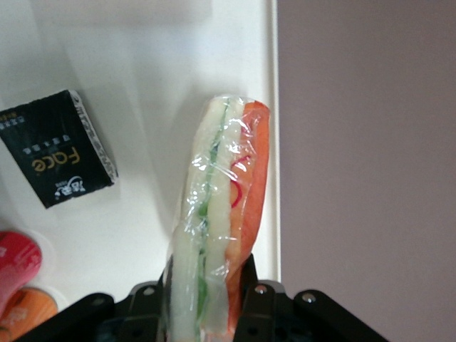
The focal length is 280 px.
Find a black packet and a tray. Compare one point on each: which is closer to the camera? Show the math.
Black packet: at (48, 133), depth ≈ 18.4 cm
Tray: at (144, 62), depth ≈ 20.8 cm
Compare the depths: 18.4 < 20.8
Closer: black packet
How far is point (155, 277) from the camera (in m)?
0.26
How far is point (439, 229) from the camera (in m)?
0.30
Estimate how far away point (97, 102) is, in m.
0.21
